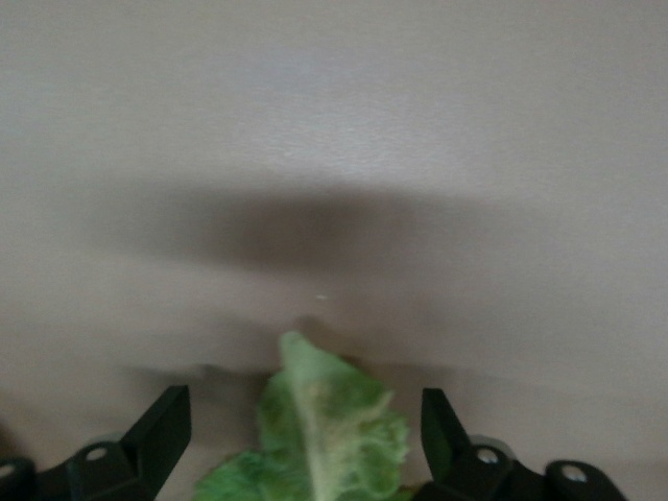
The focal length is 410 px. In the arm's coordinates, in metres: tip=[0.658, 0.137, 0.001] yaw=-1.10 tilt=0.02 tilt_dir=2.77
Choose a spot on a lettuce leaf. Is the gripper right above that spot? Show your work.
Lettuce leaf: at (318, 439)
Spot straight below the gripper: (309, 399)
Error right in the picture ≈ 0.004 m
Error up in the picture ≈ -0.011 m
Picture right, in the arm's axes = (cos(yaw), sin(yaw)) = (cos(-1.10), sin(-1.10)) = (0.454, -0.891)
Picture up, in the arm's axes = (-sin(yaw), cos(yaw)) = (0.891, 0.454)
Move = error right × picture right + error up × picture up = 0.004 × (0.454, -0.891) + (-0.011) × (0.891, 0.454) = (-0.008, -0.009) m
Goal = tip + move = (0.658, 0.137) + (-0.008, -0.009) = (0.650, 0.128) m
Length of the move = √((-0.008)² + (-0.009)²) = 0.012 m
Lined up (within 0.02 m)? 0.012 < 0.02, so yes
